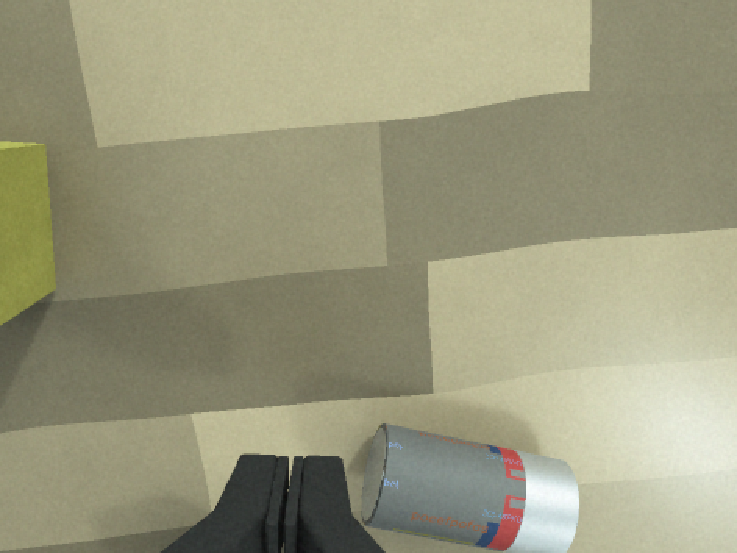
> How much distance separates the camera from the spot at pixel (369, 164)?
~0.153 m.
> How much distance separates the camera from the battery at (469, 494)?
~0.150 m.
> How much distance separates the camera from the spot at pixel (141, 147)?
~0.149 m.
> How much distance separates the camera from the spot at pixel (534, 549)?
~0.155 m.
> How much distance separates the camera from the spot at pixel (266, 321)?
~0.162 m.
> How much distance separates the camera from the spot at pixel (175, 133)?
~0.149 m.
